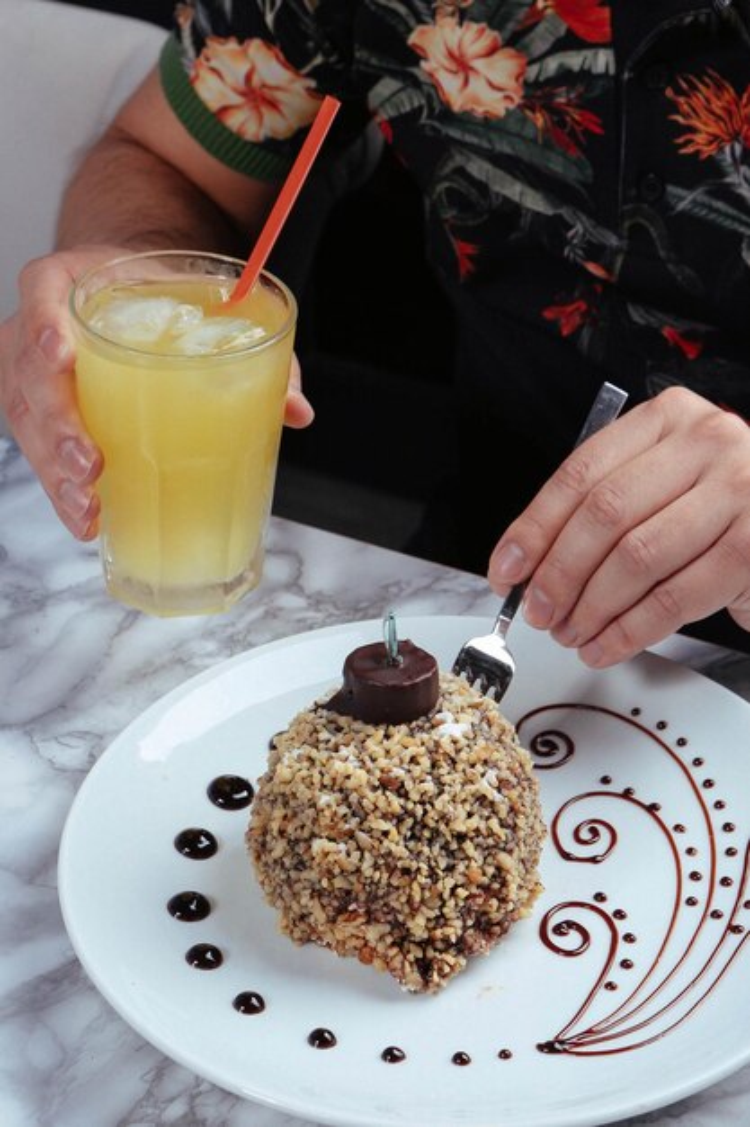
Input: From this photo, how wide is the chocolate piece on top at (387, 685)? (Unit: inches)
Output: 1.5 inches
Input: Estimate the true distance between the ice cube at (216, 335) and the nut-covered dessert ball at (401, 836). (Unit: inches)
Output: 8.5 inches
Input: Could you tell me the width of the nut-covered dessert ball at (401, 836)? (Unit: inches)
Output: 3.9 inches
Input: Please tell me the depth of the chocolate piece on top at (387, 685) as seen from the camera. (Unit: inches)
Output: 29.9 inches
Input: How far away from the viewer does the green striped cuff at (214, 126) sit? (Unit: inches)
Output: 44.6 inches
